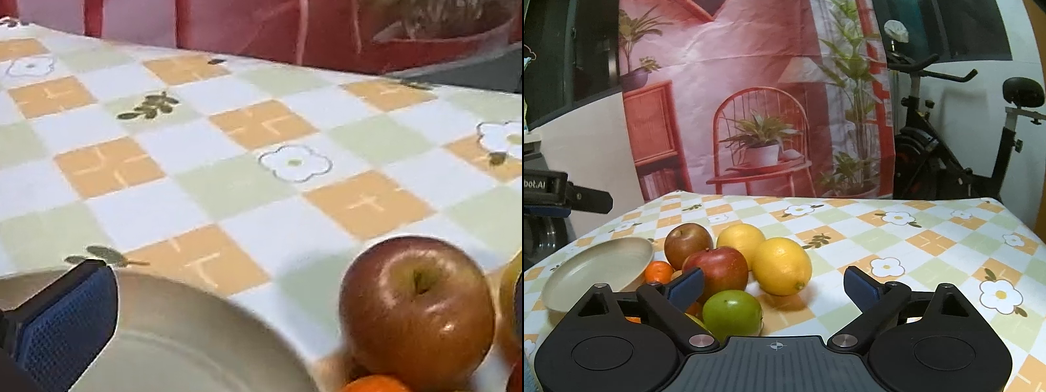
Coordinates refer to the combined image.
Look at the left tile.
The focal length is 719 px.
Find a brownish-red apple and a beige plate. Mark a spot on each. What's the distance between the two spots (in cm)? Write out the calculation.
Brownish-red apple: at (415, 313), depth ≈ 25.7 cm
Beige plate: at (194, 375), depth ≈ 27.4 cm
Offset across the image ≈ 9.2 cm
Depth offset = 27.4 - 25.7 = 1.7 cm
Total distance = sqrt(offset across the image^2 + depth offset^2) = sqrt(9.2^2 + 1.7^2) = 9.4 cm
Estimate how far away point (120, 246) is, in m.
0.358
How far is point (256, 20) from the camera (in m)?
1.029
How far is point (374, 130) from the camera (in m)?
0.480
